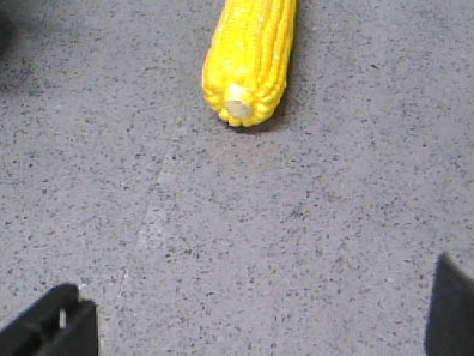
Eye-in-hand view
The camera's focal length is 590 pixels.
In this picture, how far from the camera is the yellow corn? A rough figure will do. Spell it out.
three hundred forty-three millimetres
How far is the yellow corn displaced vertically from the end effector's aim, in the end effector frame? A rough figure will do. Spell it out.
up by seven millimetres
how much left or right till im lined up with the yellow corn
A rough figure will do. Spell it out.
left by five millimetres
